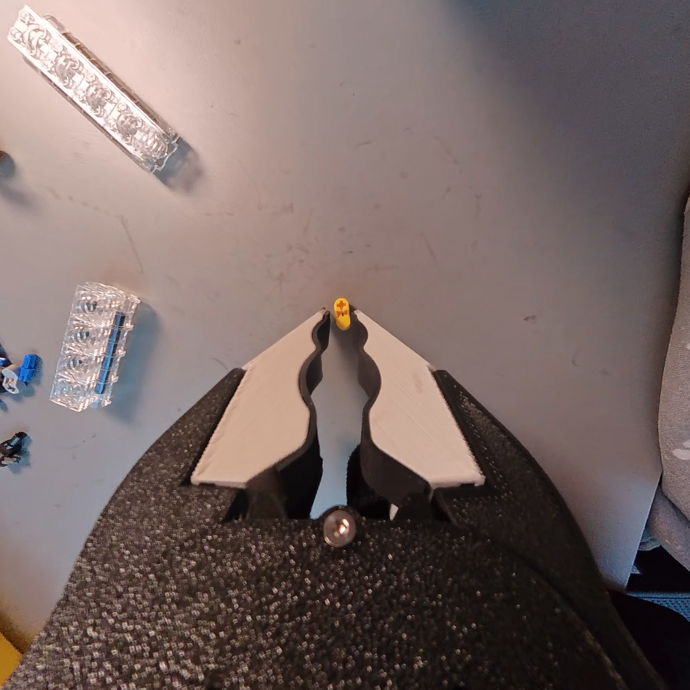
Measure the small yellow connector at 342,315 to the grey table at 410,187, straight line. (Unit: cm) Around 7.3 cm.
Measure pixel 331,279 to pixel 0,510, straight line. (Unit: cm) Around 26.2 cm.
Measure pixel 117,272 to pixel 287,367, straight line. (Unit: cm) Around 13.0 cm.
